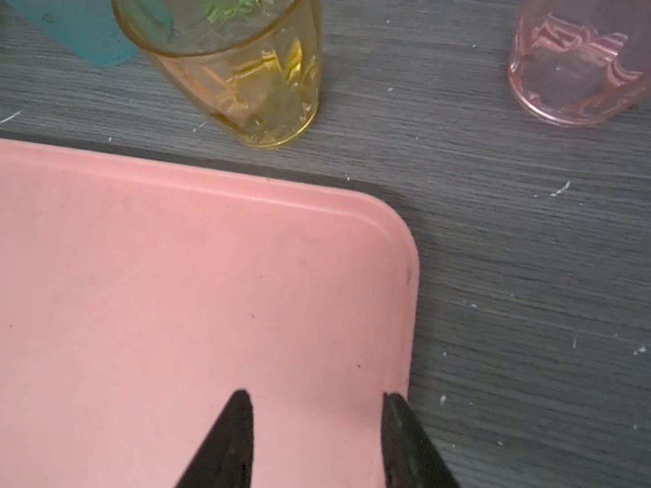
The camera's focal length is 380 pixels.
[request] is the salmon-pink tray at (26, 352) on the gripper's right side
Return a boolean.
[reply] false
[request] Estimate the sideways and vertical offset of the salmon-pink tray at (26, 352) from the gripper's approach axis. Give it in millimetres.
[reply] left 152 mm / down 71 mm
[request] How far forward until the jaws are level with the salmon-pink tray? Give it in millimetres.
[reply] 82 mm
